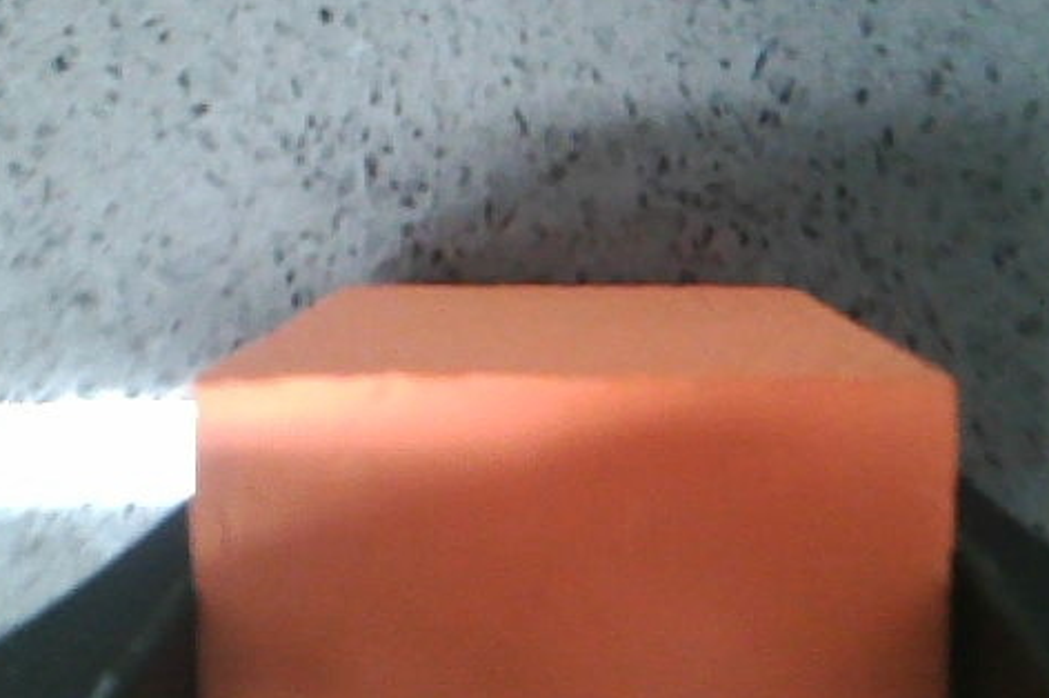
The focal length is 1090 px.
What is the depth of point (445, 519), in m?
0.082
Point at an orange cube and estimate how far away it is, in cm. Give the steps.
Position in the image: (576, 556)
Edge pixels: (192, 520), (954, 520)
Size in the image = 954 - 192 = 762 px
Physical size ≈ 5.7 cm
Distance = focal length * physical size / size in the image = 1090 * 5.7 / 762 = 8.2 cm
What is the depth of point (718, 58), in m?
0.147
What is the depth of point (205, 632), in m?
0.082
